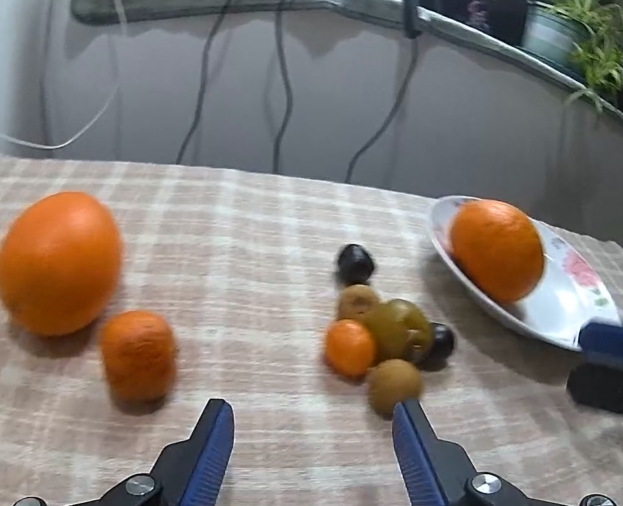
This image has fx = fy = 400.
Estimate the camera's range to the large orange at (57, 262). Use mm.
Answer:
approx. 147 millimetres
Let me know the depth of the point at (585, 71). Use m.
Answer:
approx. 0.418 metres
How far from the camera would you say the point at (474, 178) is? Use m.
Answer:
approx. 0.604 metres
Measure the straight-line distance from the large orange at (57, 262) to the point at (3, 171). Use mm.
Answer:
approx. 230 millimetres
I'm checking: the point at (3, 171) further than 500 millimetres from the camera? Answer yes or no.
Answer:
no
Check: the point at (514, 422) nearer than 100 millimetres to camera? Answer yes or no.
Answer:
no
